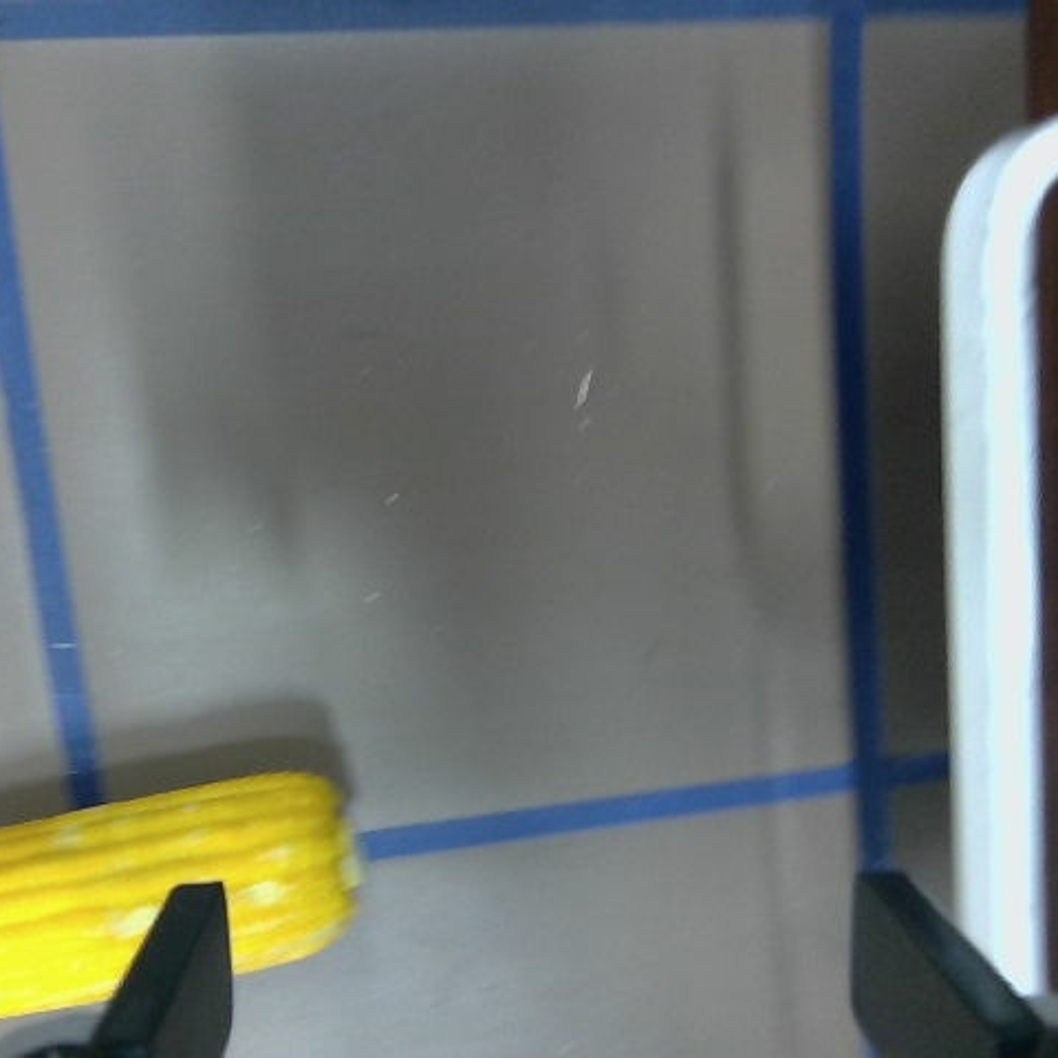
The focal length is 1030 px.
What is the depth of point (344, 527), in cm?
30.1
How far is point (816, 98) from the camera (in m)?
0.296
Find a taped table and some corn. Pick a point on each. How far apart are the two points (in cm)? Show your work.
Taped table: at (514, 441), depth ≈ 30.4 cm
Corn: at (31, 929), depth ≈ 24.7 cm
Gap in the image plane ≈ 17.0 cm
Depth gap = 30.4 - 24.7 = 5.7 cm
Total distance = √(gap in the image plane² + depth gap²) = √(17.0² + 5.7²) = 17.9 cm
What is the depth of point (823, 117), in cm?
29.7
